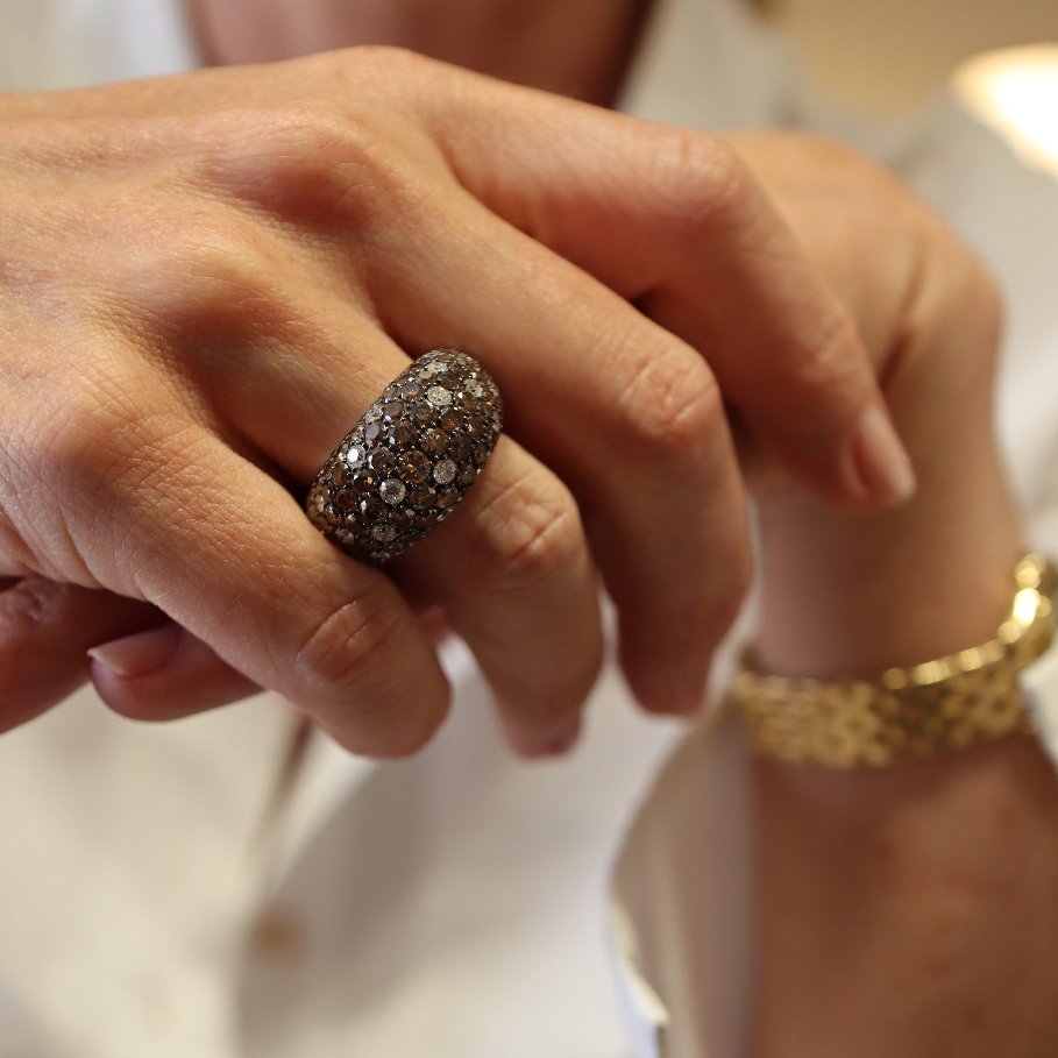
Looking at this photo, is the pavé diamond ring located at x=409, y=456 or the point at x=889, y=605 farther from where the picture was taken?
The point at x=889, y=605 is further.
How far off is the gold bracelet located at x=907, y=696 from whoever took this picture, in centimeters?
The gold bracelet located at x=907, y=696 sits about 25.0 centimeters away.
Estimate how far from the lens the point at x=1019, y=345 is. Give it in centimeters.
The point at x=1019, y=345 sits about 32.7 centimeters away.
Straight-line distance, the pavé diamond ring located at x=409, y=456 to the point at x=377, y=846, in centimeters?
14.6 centimeters or so.
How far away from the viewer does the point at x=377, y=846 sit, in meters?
Roughly 0.307 meters from the viewpoint.
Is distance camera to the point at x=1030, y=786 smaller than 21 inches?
Yep
